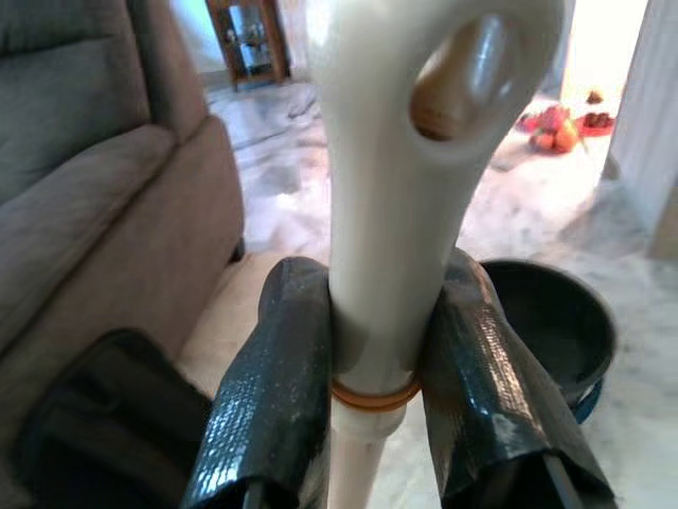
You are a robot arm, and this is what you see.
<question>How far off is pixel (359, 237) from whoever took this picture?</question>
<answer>Approximately 71 mm</answer>
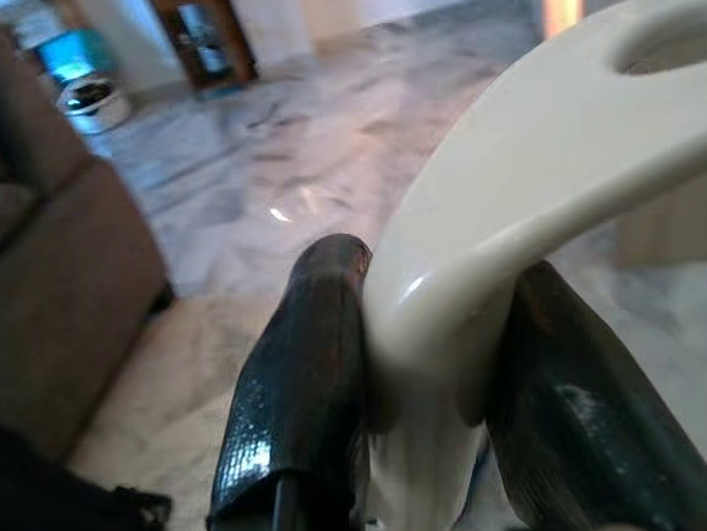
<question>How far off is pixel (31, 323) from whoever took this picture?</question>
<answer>Approximately 926 mm</answer>
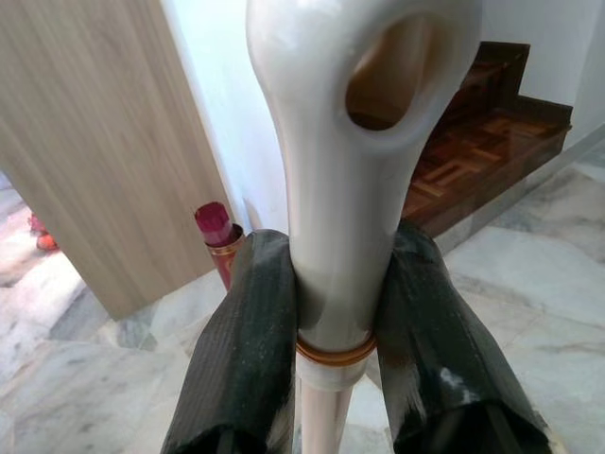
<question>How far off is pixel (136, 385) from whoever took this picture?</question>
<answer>Approximately 984 mm</answer>
